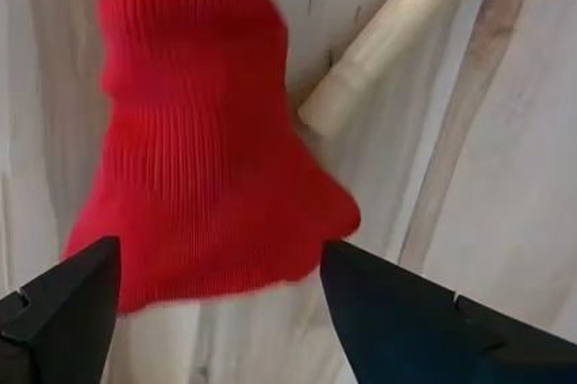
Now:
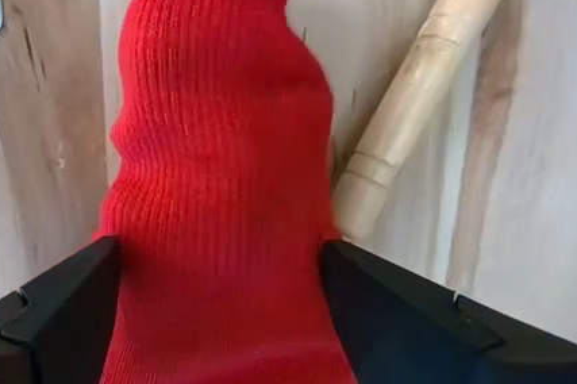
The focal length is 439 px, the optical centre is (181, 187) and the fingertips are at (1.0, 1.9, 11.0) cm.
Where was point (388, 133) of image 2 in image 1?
[372, 46]
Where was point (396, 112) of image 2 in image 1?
[385, 27]
